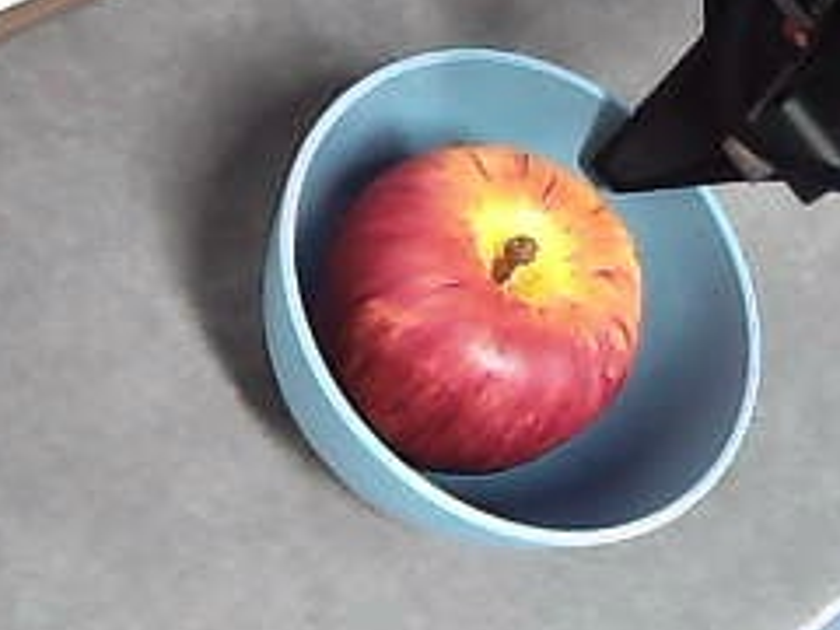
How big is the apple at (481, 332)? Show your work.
Physical size ~ 7.3 cm
Edge pixels: (481, 148), (481, 470)
Size in the image = 470 - 148 = 322 px
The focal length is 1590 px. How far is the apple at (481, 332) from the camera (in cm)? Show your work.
Depth = focal length * physical size / size in the image = 1590 * 7.3 / 322 = 36.0 cm
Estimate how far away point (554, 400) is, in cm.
35.0
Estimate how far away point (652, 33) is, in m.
0.457
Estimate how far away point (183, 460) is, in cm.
38.4
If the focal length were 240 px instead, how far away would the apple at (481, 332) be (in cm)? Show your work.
Depth = focal length * physical size / size in the image = 240 * 7.3 / 322 = 5.4 cm
